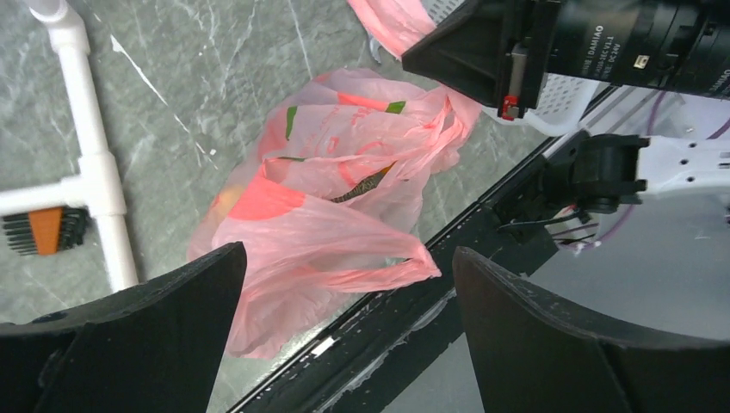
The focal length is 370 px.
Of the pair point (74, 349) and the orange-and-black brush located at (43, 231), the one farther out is the orange-and-black brush located at (43, 231).
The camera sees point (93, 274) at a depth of 16.1 in.
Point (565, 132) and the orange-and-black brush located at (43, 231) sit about 23.2 in from each other.
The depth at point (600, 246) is 21.9 in.
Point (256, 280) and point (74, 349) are 6.6 in apart.
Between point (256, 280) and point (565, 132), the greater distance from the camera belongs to point (565, 132).
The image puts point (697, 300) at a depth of 23.3 in.
